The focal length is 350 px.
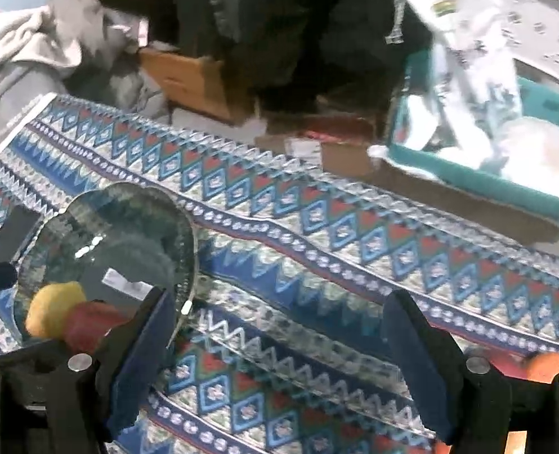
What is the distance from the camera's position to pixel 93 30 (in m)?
0.68

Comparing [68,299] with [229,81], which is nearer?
[68,299]

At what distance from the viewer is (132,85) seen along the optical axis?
0.89 meters

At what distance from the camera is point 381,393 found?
0.958 feet

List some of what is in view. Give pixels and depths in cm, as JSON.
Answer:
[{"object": "yellow fruit", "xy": [53, 301], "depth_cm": 30.6}, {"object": "apple", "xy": [93, 322], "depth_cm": 28.0}]

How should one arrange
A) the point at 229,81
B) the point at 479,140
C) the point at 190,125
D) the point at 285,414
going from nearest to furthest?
the point at 285,414, the point at 479,140, the point at 229,81, the point at 190,125

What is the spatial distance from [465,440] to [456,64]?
49.6cm

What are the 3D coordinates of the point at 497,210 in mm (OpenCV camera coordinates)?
(330, -21, 451)

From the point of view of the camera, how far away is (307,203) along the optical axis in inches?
14.72

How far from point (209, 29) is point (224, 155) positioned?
1.107 feet

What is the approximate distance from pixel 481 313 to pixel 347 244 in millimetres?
165

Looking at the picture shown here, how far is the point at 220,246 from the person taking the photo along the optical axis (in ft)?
1.24

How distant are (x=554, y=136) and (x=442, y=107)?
0.19 metres

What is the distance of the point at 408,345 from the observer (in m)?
0.09

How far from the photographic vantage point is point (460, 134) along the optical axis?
1.522ft

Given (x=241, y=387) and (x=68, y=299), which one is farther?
(x=68, y=299)

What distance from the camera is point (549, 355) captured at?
248 millimetres

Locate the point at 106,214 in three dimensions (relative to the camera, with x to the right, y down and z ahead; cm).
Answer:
(-21.2, -1.4, 38.8)
